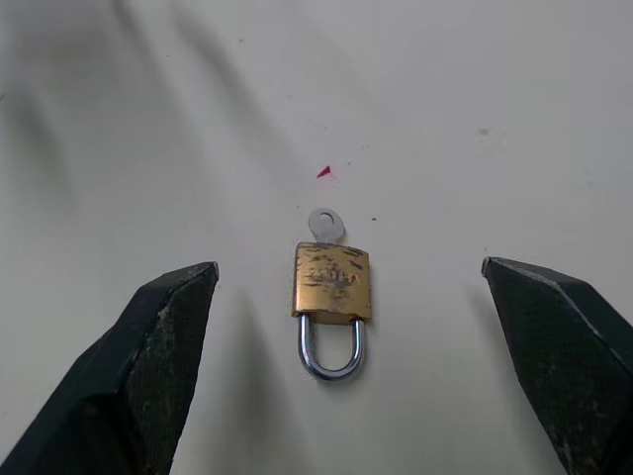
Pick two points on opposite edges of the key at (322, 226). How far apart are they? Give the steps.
Physical size ≈ 1.3 cm
Opposite edges: (309, 226), (343, 226)
Size in pixels = 343 - 309 = 34 px
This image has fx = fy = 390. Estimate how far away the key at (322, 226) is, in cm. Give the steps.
Depth = focal length · physical size / size in pixels = 390 · 1.3 / 34 = 14.9 cm
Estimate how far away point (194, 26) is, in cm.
20.3
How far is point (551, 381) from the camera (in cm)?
7.3
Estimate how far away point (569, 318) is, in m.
0.07
